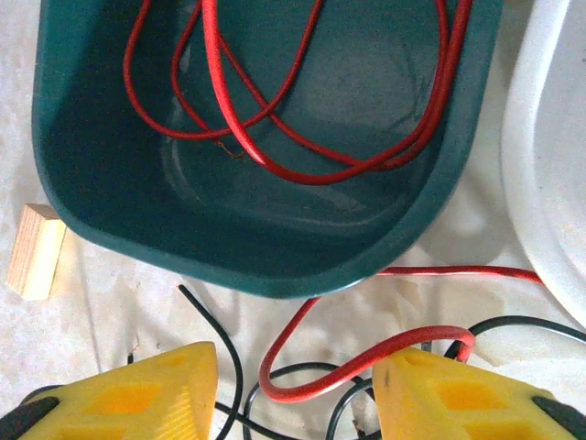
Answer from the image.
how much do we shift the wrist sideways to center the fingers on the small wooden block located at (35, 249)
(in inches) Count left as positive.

+6.7

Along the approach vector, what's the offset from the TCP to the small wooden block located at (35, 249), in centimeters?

13.7

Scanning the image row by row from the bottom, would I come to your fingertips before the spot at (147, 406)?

no

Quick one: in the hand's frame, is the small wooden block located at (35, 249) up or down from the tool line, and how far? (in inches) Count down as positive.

+1.8

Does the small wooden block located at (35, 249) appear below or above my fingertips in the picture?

above

